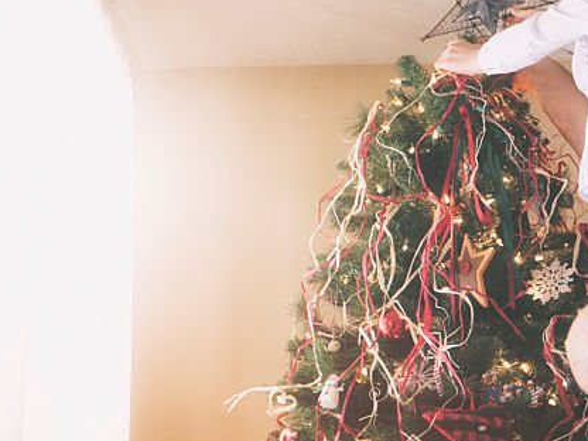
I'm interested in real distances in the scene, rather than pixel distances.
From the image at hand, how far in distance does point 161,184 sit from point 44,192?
1.91 ft

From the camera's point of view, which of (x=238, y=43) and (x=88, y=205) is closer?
(x=88, y=205)

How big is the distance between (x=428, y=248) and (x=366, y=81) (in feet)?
2.18

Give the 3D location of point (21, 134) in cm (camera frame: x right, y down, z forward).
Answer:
(-39, -12, 152)

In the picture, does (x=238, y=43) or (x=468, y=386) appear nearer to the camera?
(x=468, y=386)

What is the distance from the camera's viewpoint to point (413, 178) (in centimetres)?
164

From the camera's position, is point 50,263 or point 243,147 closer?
point 50,263

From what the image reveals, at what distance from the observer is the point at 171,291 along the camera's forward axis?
2136mm

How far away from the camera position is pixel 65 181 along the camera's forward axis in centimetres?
171

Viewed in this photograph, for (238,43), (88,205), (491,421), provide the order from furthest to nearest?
(238,43)
(88,205)
(491,421)

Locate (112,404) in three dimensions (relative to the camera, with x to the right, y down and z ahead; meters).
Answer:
(-0.34, 0.35, 1.90)

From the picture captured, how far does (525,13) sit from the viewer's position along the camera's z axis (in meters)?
1.68

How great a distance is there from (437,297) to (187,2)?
90 centimetres

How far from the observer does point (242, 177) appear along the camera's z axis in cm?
216

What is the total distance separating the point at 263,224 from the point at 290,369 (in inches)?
21.3

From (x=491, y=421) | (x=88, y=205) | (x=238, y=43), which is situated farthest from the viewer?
(x=238, y=43)

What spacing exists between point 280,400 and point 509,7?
2.81ft

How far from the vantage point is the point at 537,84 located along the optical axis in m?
1.65

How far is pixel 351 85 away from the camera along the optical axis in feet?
7.06

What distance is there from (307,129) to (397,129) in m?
0.51

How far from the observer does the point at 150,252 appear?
7.08ft

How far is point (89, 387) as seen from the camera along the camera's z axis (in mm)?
1795

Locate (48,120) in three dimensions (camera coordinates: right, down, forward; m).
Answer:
(-0.38, -0.16, 1.64)
